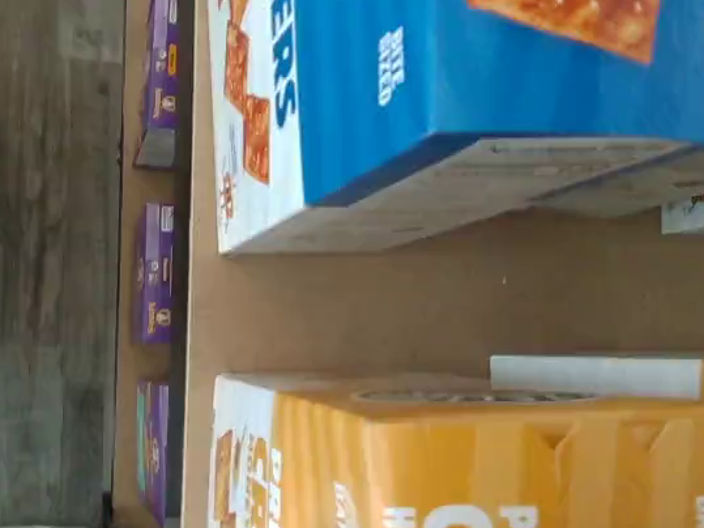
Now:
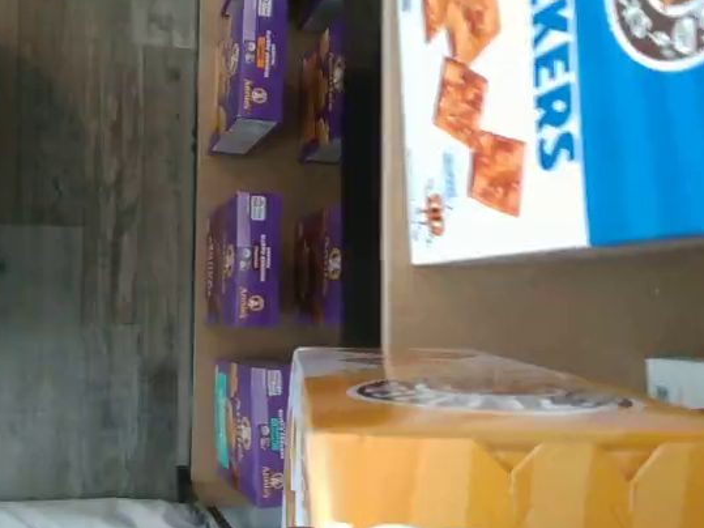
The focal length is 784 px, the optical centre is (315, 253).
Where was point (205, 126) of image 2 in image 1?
[130, 138]
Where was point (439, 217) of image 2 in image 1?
[230, 197]
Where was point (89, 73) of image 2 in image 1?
[13, 87]
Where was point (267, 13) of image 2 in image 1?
[174, 20]
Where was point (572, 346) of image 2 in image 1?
[405, 342]
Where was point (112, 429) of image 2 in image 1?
[33, 453]
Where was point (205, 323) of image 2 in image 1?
[129, 342]
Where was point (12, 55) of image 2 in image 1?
out of view
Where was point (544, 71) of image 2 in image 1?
[277, 16]
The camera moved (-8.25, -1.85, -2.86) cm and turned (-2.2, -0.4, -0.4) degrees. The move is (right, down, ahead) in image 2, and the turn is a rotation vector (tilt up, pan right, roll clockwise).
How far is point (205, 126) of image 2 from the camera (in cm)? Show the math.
Match in image 1: (130, 138)
Lens distortion: small
Corrected for the turn = (130, 138) rotated by (2.2, 0.4, 0.4) degrees = (136, 106)
Disparity in x = 136 - 205 = -69 px
Pixels from centre = 136 - 315 = -179 px
Depth = (focal length * move right - pixels from centre * move ahead) / disparity = (784 * (-8.25) - (-179) * (-2.86)) / (-69) = (-6468 - 511.94) / (-69) = -6979.94 / (-69) = 101.2 cm
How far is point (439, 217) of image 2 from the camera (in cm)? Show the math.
Match in image 1: (230, 197)
Lens distortion: small
Corrected for the turn = (230, 197) rotated by (2.2, 0.4, 0.4) degrees = (236, 166)
Disparity in x = 236 - 439 = -203 px
Pixels from centre = 236 - 315 = -79 px
Depth = (focal length * move right - pixels from centre * move ahead) / disparity = (784 * (-8.25) - (-79) * (-2.86)) / (-203) = (-6468 - 225.94) / (-203) = -6693.94 / (-203) = 33.0 cm
